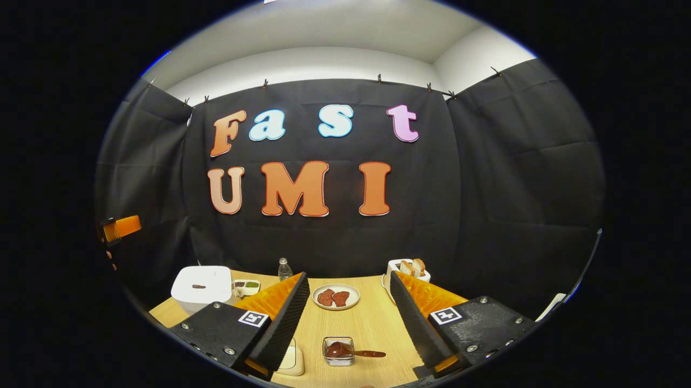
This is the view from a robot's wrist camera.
**Question:** what depth is pixel <286, 112> at
In metres, please. No need to be exact.
**Answer:** 0.83 meters.

**Question:** What depth would a depth sensor at the camera report for pixel <331, 105>? In metres, please. No need to be exact.
**Answer:** 0.85 meters.

**Question:** Distance, pixel <337, 91> to pixel <293, 236>? In metres, please. No need to be exact.
**Answer:** 0.98 meters.

